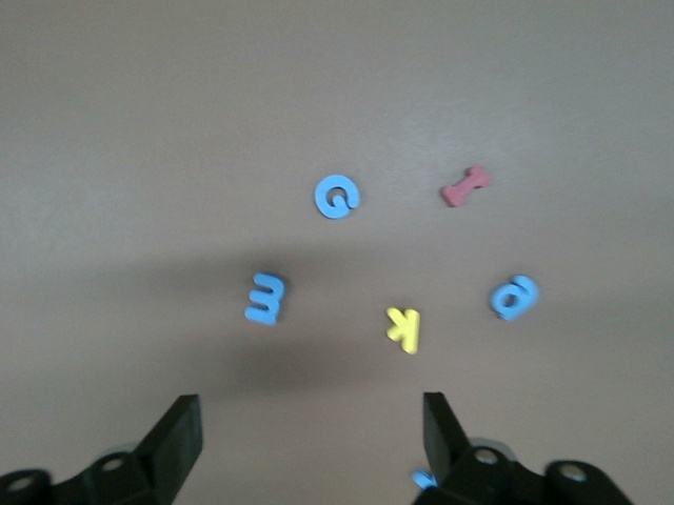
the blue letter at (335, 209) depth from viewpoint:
31 centimetres.
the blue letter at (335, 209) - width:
3 centimetres.
